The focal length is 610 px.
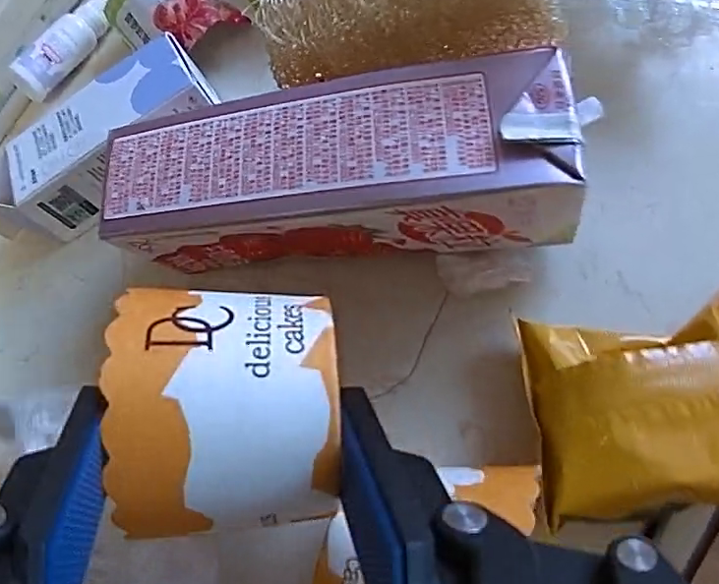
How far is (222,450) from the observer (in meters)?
0.104

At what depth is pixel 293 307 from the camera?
0.120 metres

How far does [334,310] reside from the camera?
0.635 ft

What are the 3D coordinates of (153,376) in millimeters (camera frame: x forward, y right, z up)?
(106, -37, -16)

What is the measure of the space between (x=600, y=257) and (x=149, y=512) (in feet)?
0.483

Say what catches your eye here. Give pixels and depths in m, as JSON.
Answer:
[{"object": "orange-and-white paper cup", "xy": [230, 405], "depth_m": 0.105}]

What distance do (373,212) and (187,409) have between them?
6.9 cm

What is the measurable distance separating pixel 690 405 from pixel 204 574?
149 millimetres

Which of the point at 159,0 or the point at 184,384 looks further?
the point at 159,0

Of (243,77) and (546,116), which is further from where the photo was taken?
(243,77)

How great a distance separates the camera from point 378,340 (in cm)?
18.8

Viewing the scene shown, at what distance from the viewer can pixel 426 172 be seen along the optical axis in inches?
5.47

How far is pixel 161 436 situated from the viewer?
10.2 centimetres

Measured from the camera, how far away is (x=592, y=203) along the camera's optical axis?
18.5cm

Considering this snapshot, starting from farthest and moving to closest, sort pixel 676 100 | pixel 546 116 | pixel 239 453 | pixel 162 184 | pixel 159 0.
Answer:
pixel 159 0 → pixel 676 100 → pixel 162 184 → pixel 546 116 → pixel 239 453

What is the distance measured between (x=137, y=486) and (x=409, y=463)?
5.0cm

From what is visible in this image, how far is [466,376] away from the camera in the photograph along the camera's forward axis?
7.03 inches

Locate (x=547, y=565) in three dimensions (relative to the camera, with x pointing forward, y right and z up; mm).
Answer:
(79, 29, -39)
